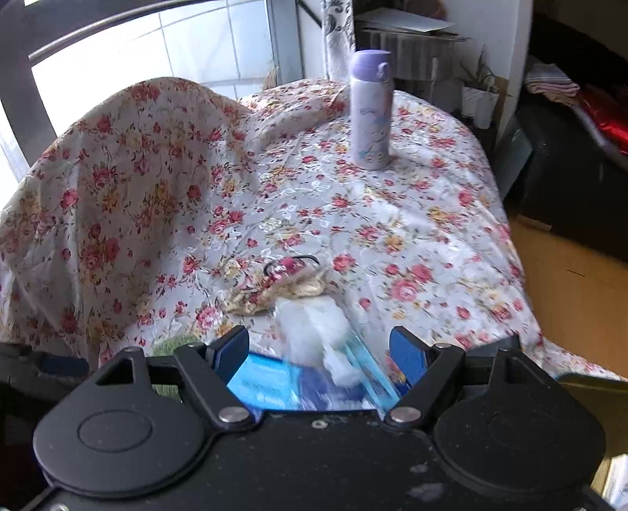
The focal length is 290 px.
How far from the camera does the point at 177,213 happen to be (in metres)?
0.369

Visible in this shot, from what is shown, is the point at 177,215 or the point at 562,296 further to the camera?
the point at 562,296

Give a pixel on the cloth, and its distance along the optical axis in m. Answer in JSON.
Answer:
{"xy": [117, 177], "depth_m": 0.280}

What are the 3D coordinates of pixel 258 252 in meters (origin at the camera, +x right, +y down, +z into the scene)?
(-0.074, -0.008, 0.342)

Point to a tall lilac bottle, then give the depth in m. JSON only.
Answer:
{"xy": [371, 110], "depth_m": 0.361}

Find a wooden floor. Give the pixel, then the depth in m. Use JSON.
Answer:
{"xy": [568, 283], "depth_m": 0.698}

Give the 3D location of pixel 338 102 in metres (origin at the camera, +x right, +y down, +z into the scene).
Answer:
(0.035, -0.328, 0.553)

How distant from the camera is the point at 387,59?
0.306 metres

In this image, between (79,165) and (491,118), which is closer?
(79,165)

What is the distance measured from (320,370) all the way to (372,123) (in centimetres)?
33.1

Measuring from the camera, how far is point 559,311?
2.122ft

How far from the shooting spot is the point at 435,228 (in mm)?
327

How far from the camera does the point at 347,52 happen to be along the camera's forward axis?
0.687m

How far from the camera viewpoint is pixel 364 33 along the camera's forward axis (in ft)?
2.027

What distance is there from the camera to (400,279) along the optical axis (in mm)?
303

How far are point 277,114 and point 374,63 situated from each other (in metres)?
0.255

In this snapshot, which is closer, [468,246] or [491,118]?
[468,246]

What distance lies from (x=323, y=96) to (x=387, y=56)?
276 mm

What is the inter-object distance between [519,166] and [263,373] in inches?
37.37

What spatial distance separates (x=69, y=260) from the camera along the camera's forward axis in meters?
0.224
